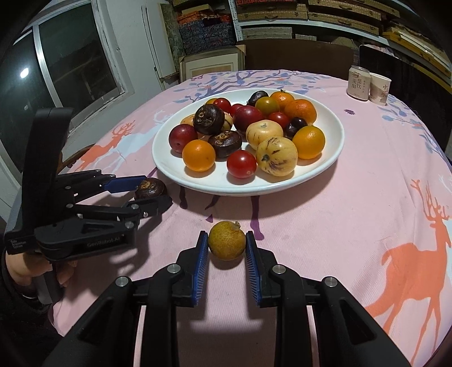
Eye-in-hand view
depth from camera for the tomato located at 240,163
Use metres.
It's about 0.164 m away.

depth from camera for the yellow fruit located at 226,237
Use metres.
It's about 0.114 m away.

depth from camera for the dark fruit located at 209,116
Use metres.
It's about 0.192 m away.

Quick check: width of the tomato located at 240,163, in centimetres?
2.9 cm wide.

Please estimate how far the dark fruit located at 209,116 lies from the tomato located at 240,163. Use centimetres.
I get 7.7 cm.

